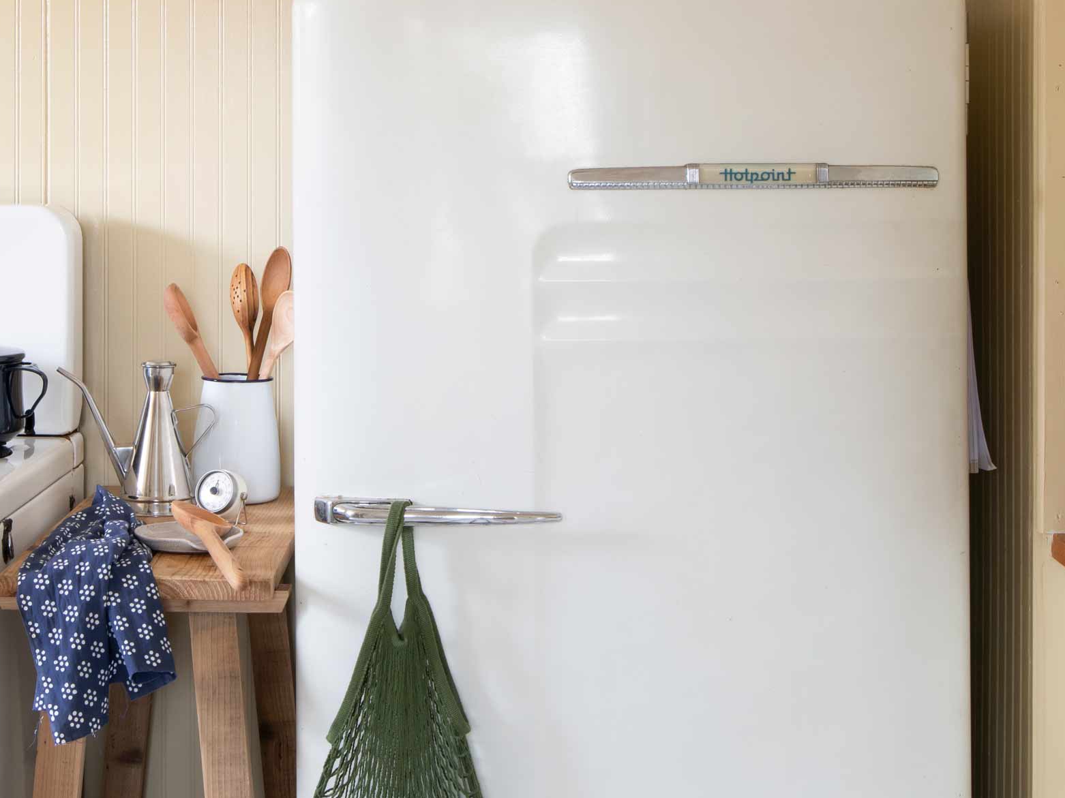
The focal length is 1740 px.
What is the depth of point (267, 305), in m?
2.428
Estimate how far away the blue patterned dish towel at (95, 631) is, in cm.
190.9
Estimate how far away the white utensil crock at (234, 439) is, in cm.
239.1
